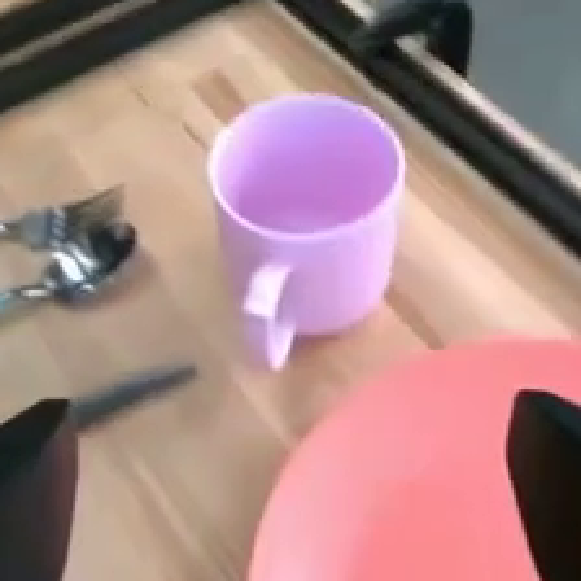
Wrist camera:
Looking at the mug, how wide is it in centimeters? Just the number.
7.8
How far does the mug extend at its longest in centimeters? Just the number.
11.1
